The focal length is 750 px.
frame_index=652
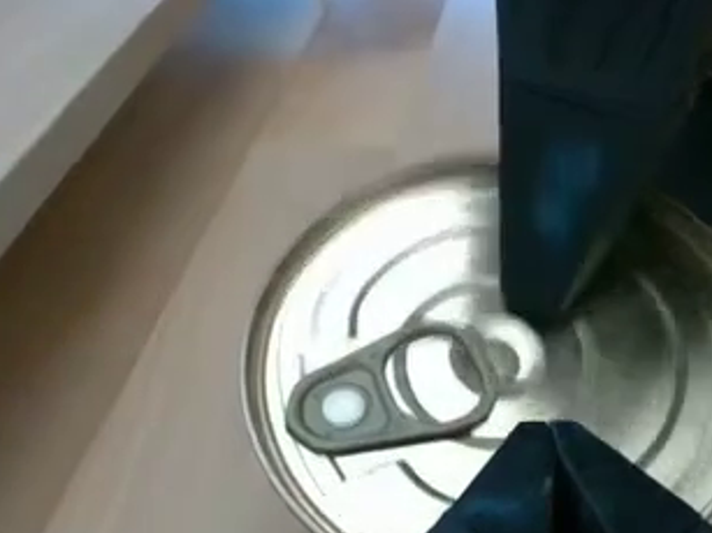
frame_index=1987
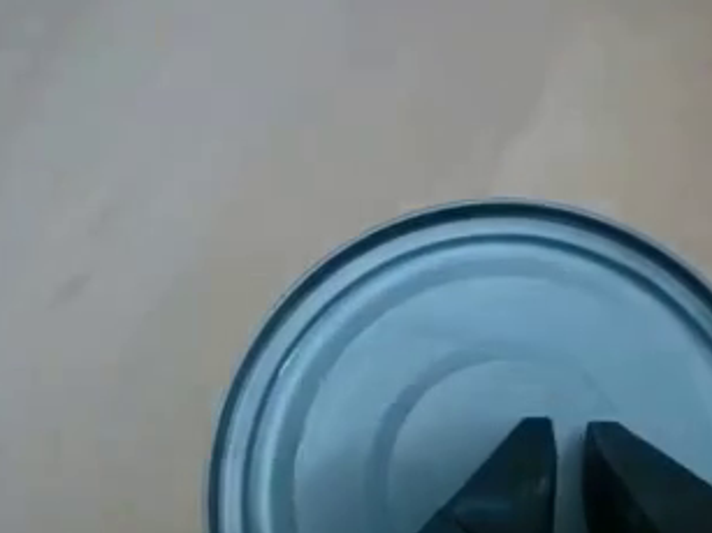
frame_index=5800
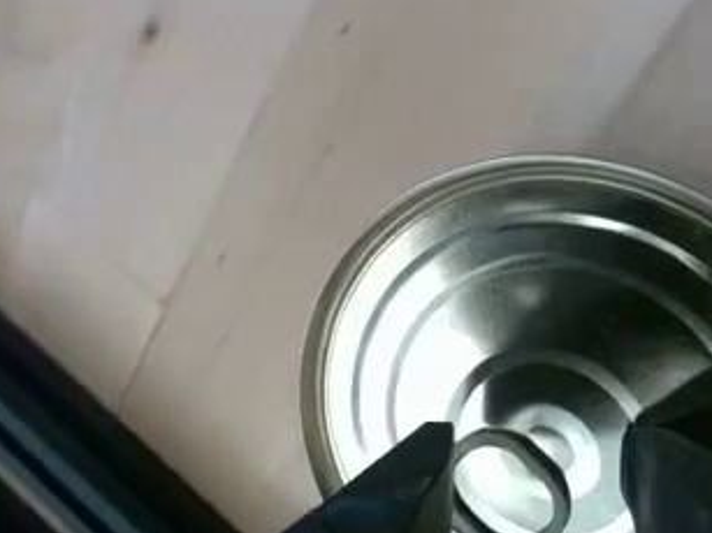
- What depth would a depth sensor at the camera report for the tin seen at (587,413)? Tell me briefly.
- 11.1 cm or so.
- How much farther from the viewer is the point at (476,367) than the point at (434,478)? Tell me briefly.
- The point at (476,367) is farther by 3.5 cm.
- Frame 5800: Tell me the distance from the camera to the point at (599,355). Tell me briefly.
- 11.0 cm, roughly.
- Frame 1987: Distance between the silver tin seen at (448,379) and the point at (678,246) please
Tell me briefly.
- Best guess: 4.9 cm.
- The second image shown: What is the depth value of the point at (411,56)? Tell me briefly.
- The depth is 14.5 cm.
